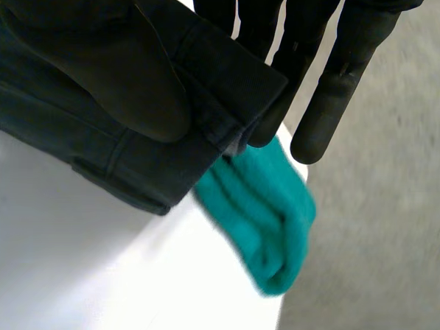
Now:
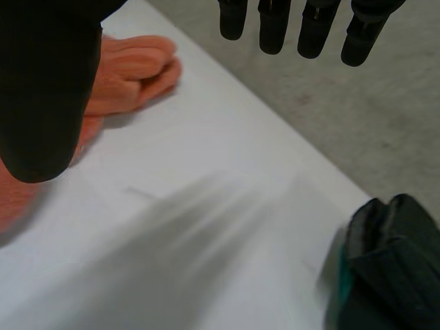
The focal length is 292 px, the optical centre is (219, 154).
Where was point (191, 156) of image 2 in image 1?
out of view
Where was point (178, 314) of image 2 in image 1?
out of view
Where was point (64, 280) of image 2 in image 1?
out of view
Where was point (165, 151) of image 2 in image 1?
out of view
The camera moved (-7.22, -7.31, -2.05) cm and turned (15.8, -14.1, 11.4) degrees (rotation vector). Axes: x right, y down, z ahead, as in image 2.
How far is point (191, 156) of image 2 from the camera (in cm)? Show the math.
Same point in image 1: out of view, so can't triangulate
Estimated depth ~ 37.9 cm
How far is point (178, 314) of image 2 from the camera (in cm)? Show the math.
Same point in image 1: out of view, so can't triangulate
Estimated depth ~ 21.8 cm
